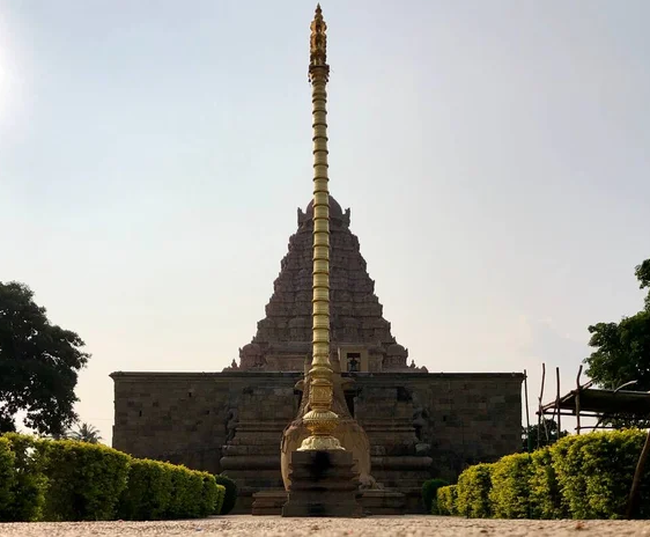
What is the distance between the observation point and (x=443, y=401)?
1339 inches

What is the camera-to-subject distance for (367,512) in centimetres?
2480

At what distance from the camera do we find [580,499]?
11088mm

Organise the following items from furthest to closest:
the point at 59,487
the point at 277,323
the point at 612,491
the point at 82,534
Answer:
the point at 277,323
the point at 59,487
the point at 612,491
the point at 82,534

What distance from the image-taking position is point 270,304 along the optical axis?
52.3m

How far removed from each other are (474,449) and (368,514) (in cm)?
1055

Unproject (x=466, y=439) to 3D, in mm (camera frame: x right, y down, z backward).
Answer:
(5682, 6842, -33505)

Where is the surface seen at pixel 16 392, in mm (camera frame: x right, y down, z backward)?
(-13663, 5512, -37035)

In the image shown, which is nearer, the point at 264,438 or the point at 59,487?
the point at 59,487

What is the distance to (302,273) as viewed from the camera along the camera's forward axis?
52.4 m

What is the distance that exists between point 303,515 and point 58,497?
13.5 ft

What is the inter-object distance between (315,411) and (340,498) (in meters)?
1.67

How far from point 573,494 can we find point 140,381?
25089 millimetres

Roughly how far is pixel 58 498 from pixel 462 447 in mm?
22873

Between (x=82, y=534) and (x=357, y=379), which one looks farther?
(x=357, y=379)

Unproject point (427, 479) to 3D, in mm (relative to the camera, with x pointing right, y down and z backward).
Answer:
(3670, 7569, -29958)

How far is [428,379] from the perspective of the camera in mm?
34128

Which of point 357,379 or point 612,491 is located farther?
point 357,379

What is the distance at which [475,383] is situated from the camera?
3400 cm

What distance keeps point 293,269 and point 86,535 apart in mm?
48296

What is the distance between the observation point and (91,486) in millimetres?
13127

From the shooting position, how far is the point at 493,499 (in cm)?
1575

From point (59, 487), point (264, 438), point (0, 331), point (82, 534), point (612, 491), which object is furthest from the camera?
point (0, 331)
